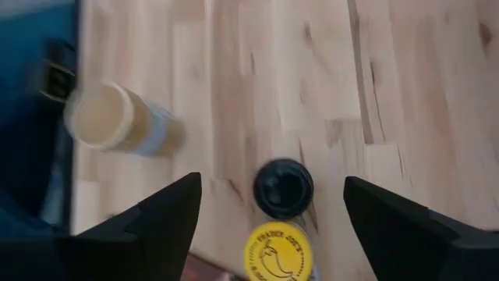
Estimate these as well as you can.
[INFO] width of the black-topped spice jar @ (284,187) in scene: 4.4 centimetres
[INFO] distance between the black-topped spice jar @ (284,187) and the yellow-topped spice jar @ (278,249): 4.2 centimetres
